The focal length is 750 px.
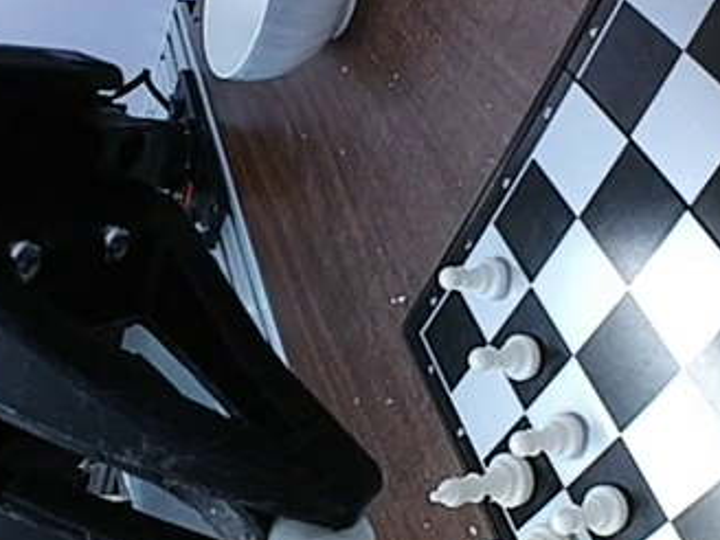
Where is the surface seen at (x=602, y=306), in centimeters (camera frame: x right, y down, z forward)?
(7.5, 1.2, 22.5)

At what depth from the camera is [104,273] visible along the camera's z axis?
4.97 inches

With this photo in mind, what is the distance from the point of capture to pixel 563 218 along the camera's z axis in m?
0.242

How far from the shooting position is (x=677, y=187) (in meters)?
0.199

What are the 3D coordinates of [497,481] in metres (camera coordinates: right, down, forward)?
(0.047, 0.073, 0.247)

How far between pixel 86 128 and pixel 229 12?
341 mm

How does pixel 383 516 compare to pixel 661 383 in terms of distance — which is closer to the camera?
pixel 661 383

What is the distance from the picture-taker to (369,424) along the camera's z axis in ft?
1.253

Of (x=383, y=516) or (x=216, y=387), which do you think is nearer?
(x=216, y=387)

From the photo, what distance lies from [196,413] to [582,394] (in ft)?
0.535

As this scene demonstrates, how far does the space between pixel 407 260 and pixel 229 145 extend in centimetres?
28.4

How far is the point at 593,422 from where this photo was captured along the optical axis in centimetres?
22.5

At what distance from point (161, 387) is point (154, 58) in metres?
0.795

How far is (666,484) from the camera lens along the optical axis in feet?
0.651

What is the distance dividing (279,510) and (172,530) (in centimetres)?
2.2

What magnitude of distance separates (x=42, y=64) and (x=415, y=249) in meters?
0.244

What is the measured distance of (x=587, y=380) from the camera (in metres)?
0.230

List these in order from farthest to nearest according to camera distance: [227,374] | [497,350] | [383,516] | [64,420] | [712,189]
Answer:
[383,516] > [497,350] > [712,189] > [227,374] > [64,420]

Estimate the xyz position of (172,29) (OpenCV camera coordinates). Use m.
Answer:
(-0.208, -0.266, 0.782)

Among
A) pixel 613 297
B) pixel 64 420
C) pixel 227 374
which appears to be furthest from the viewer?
pixel 613 297

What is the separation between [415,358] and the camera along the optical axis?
12.50 inches

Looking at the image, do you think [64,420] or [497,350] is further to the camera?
[497,350]

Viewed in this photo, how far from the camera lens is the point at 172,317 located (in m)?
0.133
